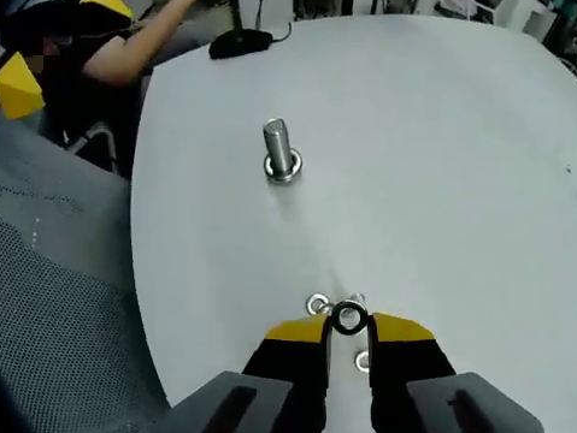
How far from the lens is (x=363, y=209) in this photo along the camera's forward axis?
0.225 meters

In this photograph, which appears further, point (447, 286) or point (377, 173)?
point (377, 173)

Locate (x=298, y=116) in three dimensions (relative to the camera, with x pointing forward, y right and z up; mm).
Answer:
(283, 8, 117)

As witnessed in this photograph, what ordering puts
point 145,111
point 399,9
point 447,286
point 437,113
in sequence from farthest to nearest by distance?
point 399,9 > point 145,111 > point 437,113 > point 447,286

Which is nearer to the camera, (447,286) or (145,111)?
(447,286)

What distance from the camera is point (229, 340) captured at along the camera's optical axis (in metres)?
0.193

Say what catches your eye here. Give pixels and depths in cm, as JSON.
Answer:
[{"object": "black mouse", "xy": [240, 41], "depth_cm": 35.1}, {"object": "white table", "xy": [477, 158], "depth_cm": 23.1}]

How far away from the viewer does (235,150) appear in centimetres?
27.2

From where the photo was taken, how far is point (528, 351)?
13.7cm

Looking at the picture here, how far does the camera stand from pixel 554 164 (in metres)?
0.211

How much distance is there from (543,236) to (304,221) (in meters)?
0.277

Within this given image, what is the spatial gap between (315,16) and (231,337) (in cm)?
232.7

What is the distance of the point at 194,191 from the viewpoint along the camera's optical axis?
0.256m

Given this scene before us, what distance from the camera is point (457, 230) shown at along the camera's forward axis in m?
0.203

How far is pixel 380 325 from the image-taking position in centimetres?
9.1

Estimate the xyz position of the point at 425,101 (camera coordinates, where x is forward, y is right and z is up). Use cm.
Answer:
(27.6, 17.6, 15.4)

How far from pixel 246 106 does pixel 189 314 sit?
0.247 m

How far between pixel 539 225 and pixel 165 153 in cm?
46.0
